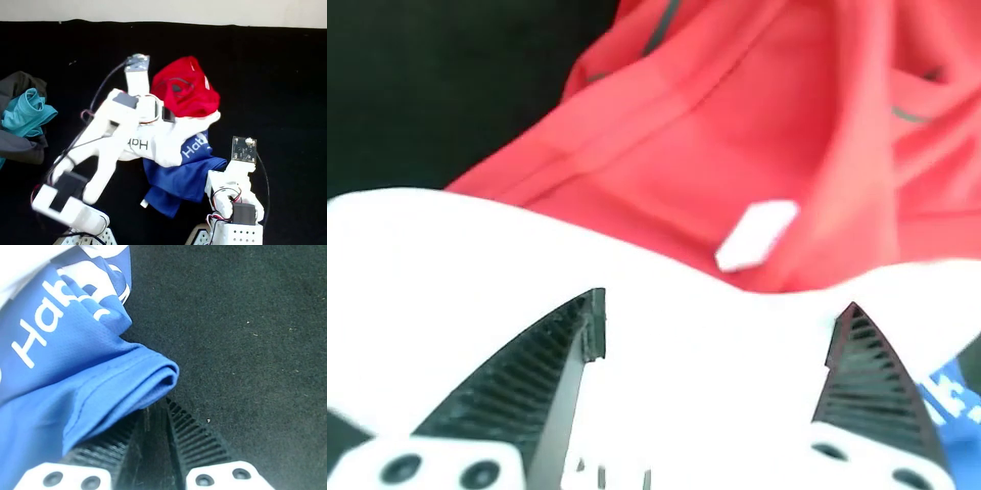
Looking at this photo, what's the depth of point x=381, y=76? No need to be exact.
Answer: The depth is 20 centimeters.
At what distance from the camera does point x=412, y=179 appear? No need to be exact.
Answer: That's 20 centimeters.
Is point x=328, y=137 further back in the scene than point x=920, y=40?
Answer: Yes.
